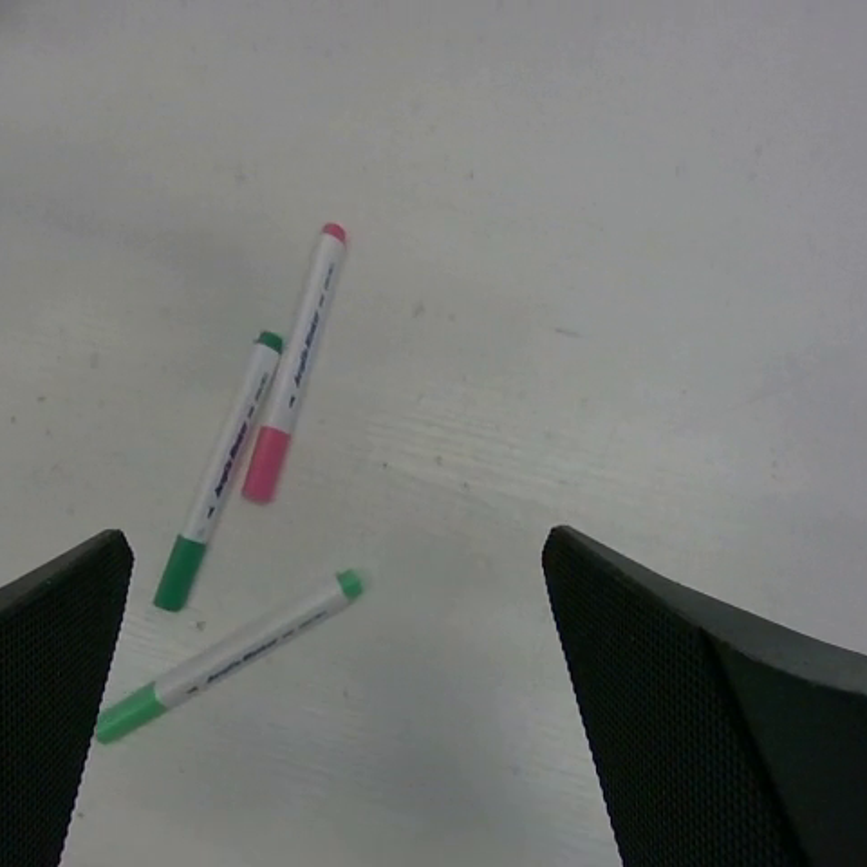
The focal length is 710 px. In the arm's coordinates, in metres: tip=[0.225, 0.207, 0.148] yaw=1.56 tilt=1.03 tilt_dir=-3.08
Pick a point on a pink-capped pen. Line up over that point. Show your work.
Pink-capped pen: at (298, 360)
Spot straight below the gripper: (384, 539)
Gap right in the image ≈ -0.035 m
Gap up in the image ≈ 0.074 m
Image right, in the arm's axes = (cos(yaw), sin(yaw)) = (cos(1.56), sin(1.56)) = (0.011, 1.000)
Image up, in the arm's axes = (-sin(yaw), cos(yaw)) = (-1.000, 0.011)
Move = gap right * image right + gap up * image up = -0.035 * (0.011, 1.000) + 0.074 * (-1.000, 0.011) = (-0.074, -0.034) m
New position = tip + move = (0.225, 0.207) + (-0.074, -0.034) = (0.151, 0.173) m
Distance to move = sqrt((-0.074)^2 + (-0.034)^2) = 0.081 m
Lined up before moving (within 0.02 m)? 0.081 >= 0.02, so no
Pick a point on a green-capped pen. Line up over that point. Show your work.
Green-capped pen: at (219, 468)
Spot straight below the gripper: (384, 539)
Gap right in the image ≈ -0.067 m
Gap up in the image ≈ 0.028 m
Image right, in the arm's axes = (cos(yaw), sin(yaw)) = (cos(1.56), sin(1.56)) = (0.011, 1.000)
Image up, in the arm's axes = (-sin(yaw), cos(yaw)) = (-1.000, 0.011)
Move = gap right * image right + gap up * image up = -0.067 * (0.011, 1.000) + 0.028 * (-1.000, 0.011) = (-0.029, -0.067) m
New position = tip + move = (0.225, 0.207) + (-0.029, -0.067) = (0.196, 0.140) m
Distance to move = sqrt((-0.029)^2 + (-0.067)^2) = 0.073 m
Lined up before moving (within 0.02 m)? 0.073 >= 0.02, so no
